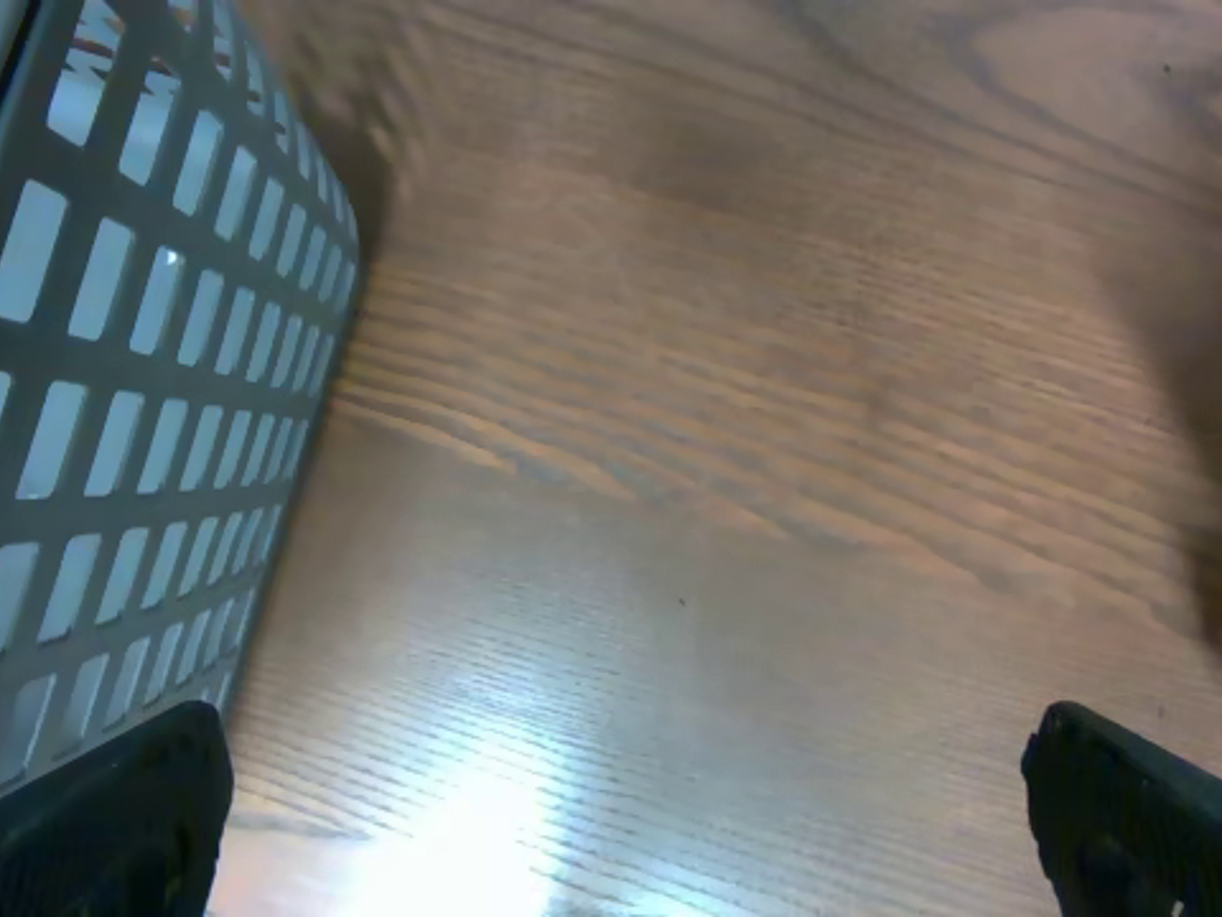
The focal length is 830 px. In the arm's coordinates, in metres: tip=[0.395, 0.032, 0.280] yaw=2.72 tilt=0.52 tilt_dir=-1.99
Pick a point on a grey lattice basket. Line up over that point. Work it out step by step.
Grey lattice basket: at (80, 233)
Where the gripper would land: (615, 573)
Error right in the picture ~ -0.112 m
Error up in the picture ~ 0.084 m
Picture right, in the arm's axes = (cos(yaw), sin(yaw)) = (cos(2.72), sin(2.72)) = (-0.912, 0.409)
Picture up, in the arm's axes = (-sin(yaw), cos(yaw)) = (-0.409, -0.912)
Move = error right * picture right + error up * picture up = -0.112 * (-0.912, 0.409) + 0.084 * (-0.409, -0.912) = (0.068, -0.122) m
Target = tip + move = (0.395, 0.032) + (0.068, -0.122) = (0.463, -0.090) m
Distance to move = sqrt(0.068**2 + (-0.122)**2) = 0.140 m
Lined up already (within 0.02 m)? 0.140 >= 0.02, so no
